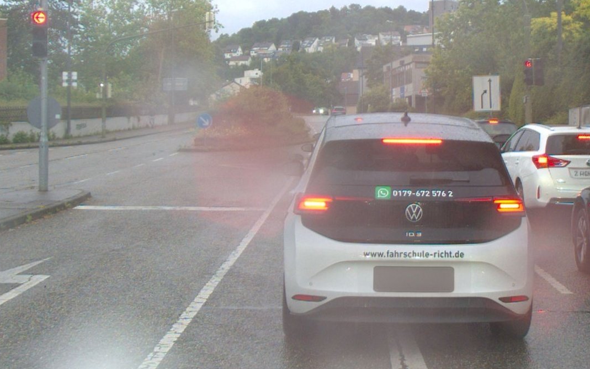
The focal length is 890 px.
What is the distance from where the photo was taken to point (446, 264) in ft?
18.8

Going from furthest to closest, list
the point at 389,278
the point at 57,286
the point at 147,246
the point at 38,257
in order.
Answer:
the point at 147,246
the point at 38,257
the point at 57,286
the point at 389,278

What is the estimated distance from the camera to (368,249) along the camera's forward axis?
18.9 ft

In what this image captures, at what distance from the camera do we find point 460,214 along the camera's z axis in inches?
226

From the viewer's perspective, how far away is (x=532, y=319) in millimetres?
5787

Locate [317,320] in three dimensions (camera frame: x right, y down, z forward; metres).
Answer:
(0.14, 0.83, 5.79)

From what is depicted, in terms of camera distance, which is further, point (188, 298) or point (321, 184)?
point (188, 298)

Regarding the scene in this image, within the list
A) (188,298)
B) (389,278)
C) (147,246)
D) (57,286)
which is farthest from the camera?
(147,246)

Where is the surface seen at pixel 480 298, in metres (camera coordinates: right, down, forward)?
(1.19, 0.70, 5.70)

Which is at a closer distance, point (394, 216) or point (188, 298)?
point (394, 216)

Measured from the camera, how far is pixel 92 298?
7926mm

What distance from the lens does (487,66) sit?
45688 mm

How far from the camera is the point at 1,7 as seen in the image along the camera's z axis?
264 feet

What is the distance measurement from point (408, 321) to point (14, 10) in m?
80.3

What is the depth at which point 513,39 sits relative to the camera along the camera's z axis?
45.4 m

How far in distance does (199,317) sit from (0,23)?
3104 inches

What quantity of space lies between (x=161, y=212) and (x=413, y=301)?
9428 mm

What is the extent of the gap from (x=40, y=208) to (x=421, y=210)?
31.0 feet

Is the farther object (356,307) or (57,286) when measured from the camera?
(57,286)

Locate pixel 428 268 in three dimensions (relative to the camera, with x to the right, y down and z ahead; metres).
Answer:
(0.86, 0.51, 5.72)

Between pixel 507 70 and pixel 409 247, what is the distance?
123 feet

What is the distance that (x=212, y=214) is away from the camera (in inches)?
563

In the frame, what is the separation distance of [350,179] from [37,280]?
4.06 m
